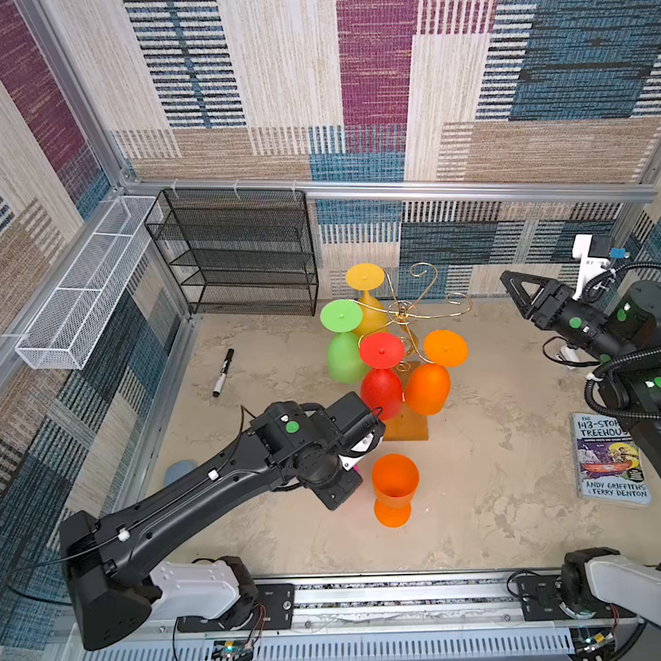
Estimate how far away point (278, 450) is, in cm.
46.5
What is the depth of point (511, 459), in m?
0.93
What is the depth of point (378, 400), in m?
0.75
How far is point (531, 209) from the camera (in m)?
1.05
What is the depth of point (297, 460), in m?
0.48
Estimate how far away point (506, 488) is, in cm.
88.8
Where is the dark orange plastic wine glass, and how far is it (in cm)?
(395, 478), 79.6 cm
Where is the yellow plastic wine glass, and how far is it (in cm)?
(367, 277), 80.2 cm
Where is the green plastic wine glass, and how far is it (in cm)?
(341, 317), 74.2 cm
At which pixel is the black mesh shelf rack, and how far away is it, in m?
(209, 239), 1.091 m
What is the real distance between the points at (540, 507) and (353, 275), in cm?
61.0
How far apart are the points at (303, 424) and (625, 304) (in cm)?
40.9
